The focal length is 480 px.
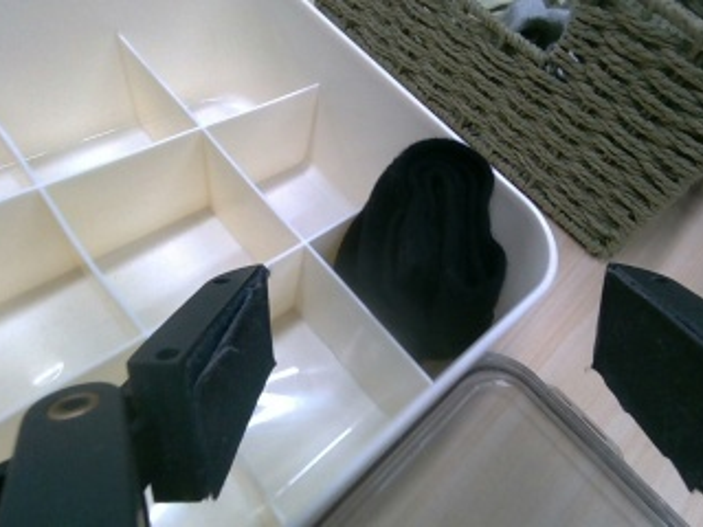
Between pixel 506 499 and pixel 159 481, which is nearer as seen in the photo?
pixel 159 481

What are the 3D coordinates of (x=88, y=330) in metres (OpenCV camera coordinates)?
(-0.097, 0.025, 0.184)

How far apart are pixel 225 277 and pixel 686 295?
8.3cm

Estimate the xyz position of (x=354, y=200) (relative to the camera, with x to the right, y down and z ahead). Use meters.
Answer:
(0.002, -0.031, 0.234)

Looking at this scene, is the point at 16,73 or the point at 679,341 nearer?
the point at 679,341

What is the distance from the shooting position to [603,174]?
0.228 metres

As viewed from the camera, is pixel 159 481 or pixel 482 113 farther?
pixel 482 113

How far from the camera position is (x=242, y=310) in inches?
3.32

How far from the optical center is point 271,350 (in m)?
0.098

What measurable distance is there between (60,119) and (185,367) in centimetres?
19.6

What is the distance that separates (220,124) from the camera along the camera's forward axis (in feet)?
0.620

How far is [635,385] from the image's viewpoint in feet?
0.267

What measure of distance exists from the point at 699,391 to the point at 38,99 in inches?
9.53

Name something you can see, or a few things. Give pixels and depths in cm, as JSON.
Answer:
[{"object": "rolled black sock", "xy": [425, 255], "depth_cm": 14.3}, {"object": "white divided box", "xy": [88, 132], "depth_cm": 22.7}]

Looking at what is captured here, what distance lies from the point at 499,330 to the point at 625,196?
0.145m

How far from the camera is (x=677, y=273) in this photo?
0.263 meters

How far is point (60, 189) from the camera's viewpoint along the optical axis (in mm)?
163

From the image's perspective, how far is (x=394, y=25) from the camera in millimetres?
280
